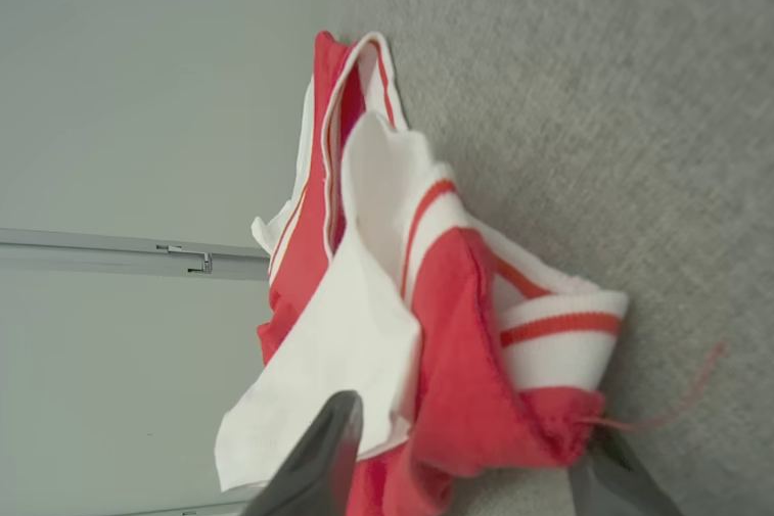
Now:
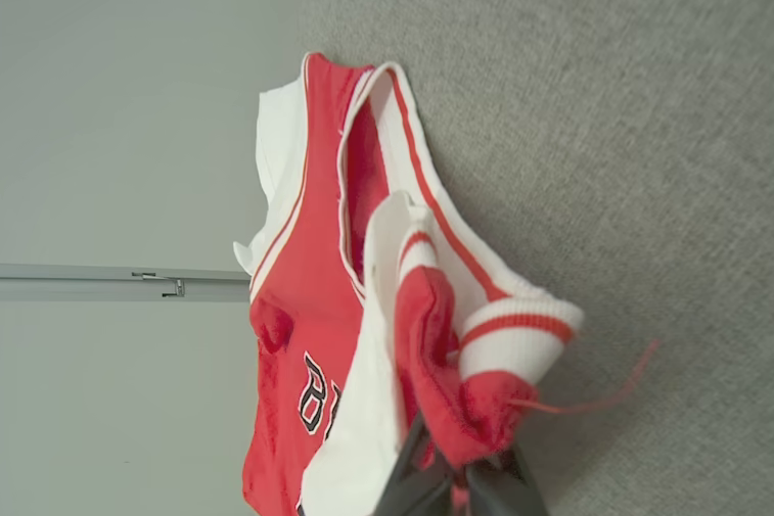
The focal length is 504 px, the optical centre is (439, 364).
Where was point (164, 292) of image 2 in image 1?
[189, 267]
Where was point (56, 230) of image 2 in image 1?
[77, 195]
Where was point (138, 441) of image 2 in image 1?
[159, 415]
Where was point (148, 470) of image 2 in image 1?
[168, 443]
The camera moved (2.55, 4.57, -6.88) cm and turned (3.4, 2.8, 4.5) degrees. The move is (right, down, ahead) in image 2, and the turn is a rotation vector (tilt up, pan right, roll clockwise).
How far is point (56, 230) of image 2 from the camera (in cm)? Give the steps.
Match in image 1: (77, 195)
Lens distortion: too large to triangulate
Estimated depth ≈ 69.2 cm
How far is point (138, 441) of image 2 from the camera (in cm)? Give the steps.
Match in image 1: (159, 415)
Lens distortion: small
Without the rotation = (159, 415) rotated by (-3.4, -2.8, -4.5) degrees = (129, 471)
Parallax in y = 471 - 441 = 30 px
Pixels from centre = 471 - 364 = 107 px
Depth = (focal length × move down - pixels from centre × move ahead) / parallax = (504 × 4.57 - 107 × (-6.88)) / 30 = (2303.28 - (-736.16)) / 30 = 3039.44 / 30 = 101.3 cm
